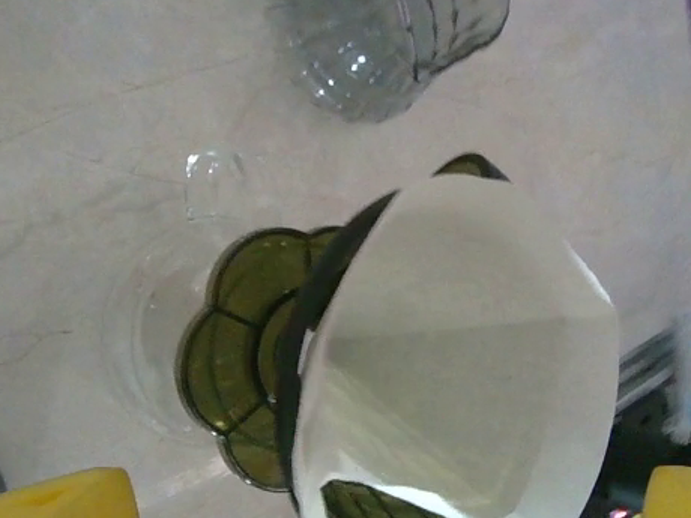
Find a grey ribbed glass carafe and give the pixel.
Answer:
(386, 12)

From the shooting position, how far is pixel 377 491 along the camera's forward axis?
166 millimetres

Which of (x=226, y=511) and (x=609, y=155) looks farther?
(x=609, y=155)

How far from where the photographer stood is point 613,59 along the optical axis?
0.507 metres

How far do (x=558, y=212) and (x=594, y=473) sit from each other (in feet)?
1.072

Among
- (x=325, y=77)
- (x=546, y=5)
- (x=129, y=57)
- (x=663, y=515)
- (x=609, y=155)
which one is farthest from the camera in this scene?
(x=609, y=155)

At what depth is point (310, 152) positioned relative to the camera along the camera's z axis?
33.0 cm

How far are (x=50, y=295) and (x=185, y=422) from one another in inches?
3.35

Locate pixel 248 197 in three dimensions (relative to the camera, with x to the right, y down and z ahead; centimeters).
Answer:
(-4.9, -3.2, 30.9)

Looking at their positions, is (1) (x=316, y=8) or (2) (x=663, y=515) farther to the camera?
(1) (x=316, y=8)

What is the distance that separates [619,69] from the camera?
0.512m

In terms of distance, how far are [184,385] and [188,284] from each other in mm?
110

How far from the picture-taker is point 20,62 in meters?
0.253

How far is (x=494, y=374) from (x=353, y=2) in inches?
7.18

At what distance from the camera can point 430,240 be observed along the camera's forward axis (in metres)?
0.160

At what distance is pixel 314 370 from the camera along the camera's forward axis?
0.414ft

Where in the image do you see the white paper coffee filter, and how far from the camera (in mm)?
(469, 350), 187 mm

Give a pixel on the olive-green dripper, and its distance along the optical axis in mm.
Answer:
(236, 364), 195 mm

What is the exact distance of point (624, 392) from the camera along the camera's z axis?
506mm

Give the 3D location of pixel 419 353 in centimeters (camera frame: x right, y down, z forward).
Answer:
(2.5, 3.2, 19.5)
